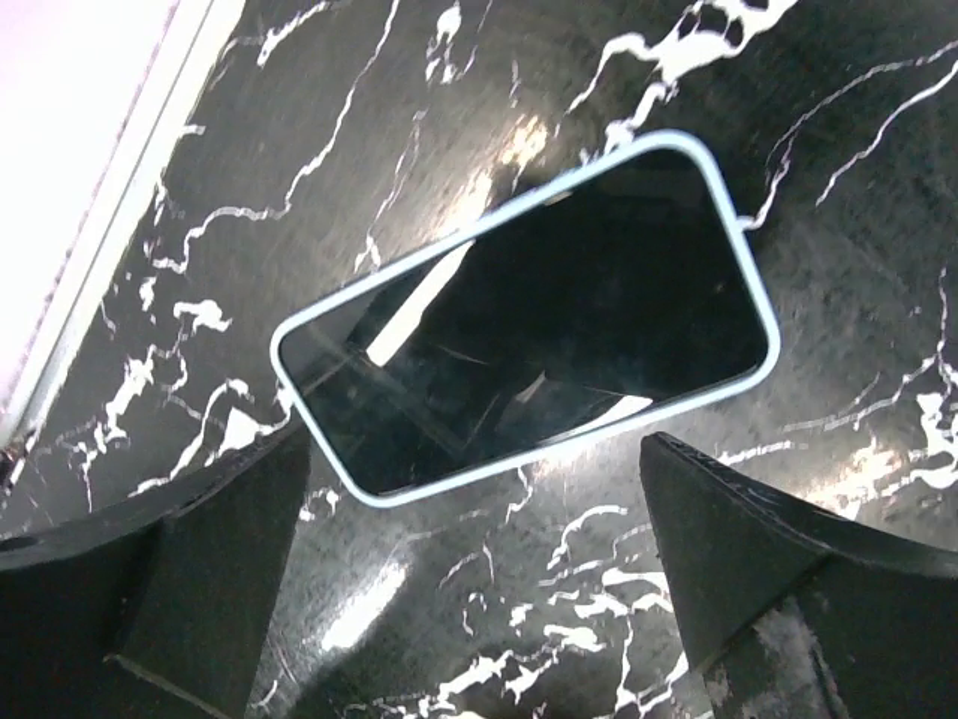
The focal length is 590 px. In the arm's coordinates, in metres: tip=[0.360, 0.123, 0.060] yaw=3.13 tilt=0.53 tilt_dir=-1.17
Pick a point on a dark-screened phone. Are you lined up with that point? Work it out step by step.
Dark-screened phone: at (524, 330)
Where the gripper would land: (502, 383)
Gap right in the image ~ 0.007 m
Gap up in the image ~ 0.018 m
Image right, in the arm's axes = (cos(yaw), sin(yaw)) = (cos(3.13), sin(3.13)) = (-1.000, 0.012)
Image up, in the arm's axes = (-sin(yaw), cos(yaw)) = (-0.012, -1.000)
Move = gap right * image right + gap up * image up = 0.007 * (-1.000, 0.012) + 0.018 * (-0.012, -1.000) = (-0.007, -0.018) m
Goal = tip + move = (0.360, 0.123) + (-0.007, -0.018) = (0.353, 0.105) m
Distance to move = sqrt((-0.007)**2 + (-0.018)**2) = 0.019 m
Lined up (within 0.02 m)? 0.019 < 0.02, so yes
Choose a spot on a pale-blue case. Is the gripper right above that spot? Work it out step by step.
Pale-blue case: at (747, 258)
Where the gripper would land: (502, 383)
Gap right in the image ~ 0.064 m
Gap up in the image ~ 0.044 m
Image right, in the arm's axes = (cos(yaw), sin(yaw)) = (cos(3.13), sin(3.13)) = (-1.000, 0.012)
Image up, in the arm's axes = (-sin(yaw), cos(yaw)) = (-0.012, -1.000)
Move = gap right * image right + gap up * image up = 0.064 * (-1.000, 0.012) + 0.044 * (-0.012, -1.000) = (-0.065, -0.043) m
Goal = tip + move = (0.360, 0.123) + (-0.065, -0.043) = (0.295, 0.080) m
Distance to move = sqrt((-0.065)**2 + (-0.043)**2) = 0.078 m
Lined up (within 0.02 m)? 0.078 >= 0.02, so no
